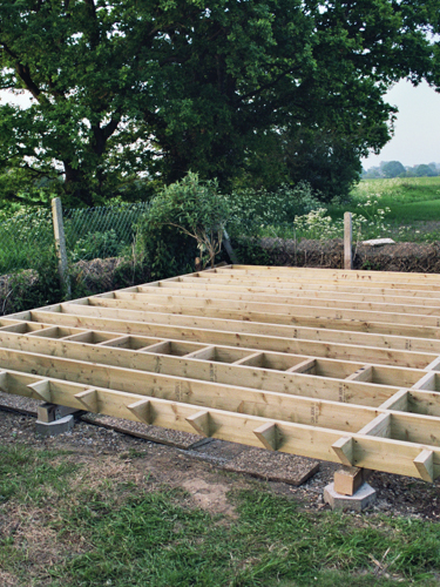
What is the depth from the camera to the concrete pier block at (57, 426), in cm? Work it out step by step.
Opposite edges: (35, 430), (74, 422)
Real span across the view ~ 26.0 cm
Apparent span = sqrt((74 - 35)**2 + (430 - 422)**2) = 40 px
Focal length ~ 580 px
Depth = focal length * real span / apparent span = 580 * 26.0 / 40 = 377.0 cm
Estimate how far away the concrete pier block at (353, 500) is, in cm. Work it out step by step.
Opposite edges: (323, 497), (376, 496)
Real span across the view ~ 25.0 cm
Apparent span = sqrt((376 - 323)**2 + (497 - 496)**2) = 53 px
Depth = focal length * real span / apparent span = 580 * 25.0 / 53 = 273.6 cm
